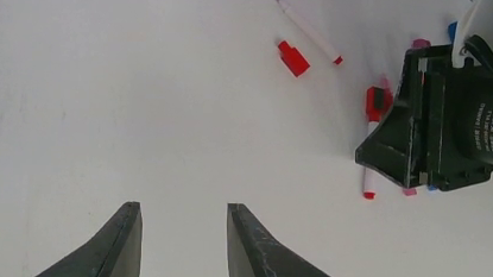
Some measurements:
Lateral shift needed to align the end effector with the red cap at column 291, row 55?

9.8 centimeters right or so.

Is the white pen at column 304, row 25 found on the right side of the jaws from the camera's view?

Yep

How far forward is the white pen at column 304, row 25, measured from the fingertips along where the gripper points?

Around 29.1 centimeters forward.

